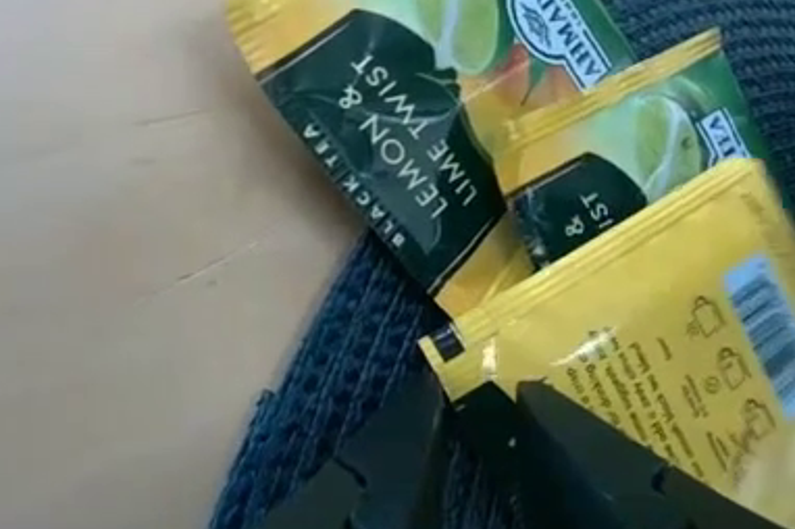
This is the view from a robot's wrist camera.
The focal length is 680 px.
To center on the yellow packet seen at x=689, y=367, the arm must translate right.
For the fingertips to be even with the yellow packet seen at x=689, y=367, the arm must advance 1 centimeter.
